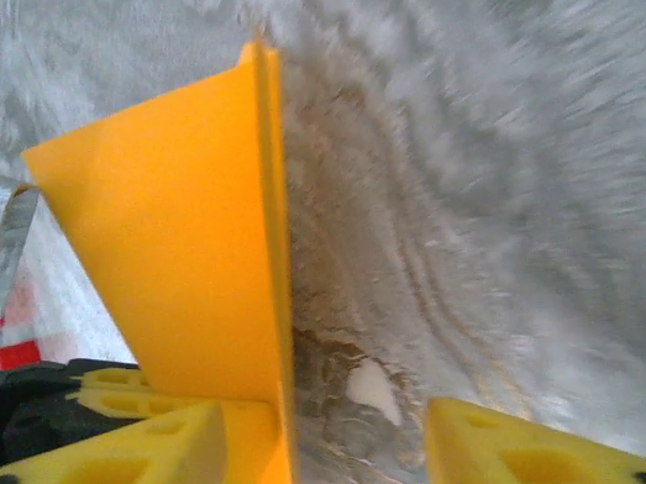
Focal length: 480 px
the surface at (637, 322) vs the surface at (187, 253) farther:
the surface at (187, 253)
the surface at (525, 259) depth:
11.3 cm
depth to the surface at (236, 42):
17.7 cm
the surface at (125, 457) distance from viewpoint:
7.0 cm
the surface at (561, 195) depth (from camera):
10.6 cm
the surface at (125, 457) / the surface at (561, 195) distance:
9.8 cm
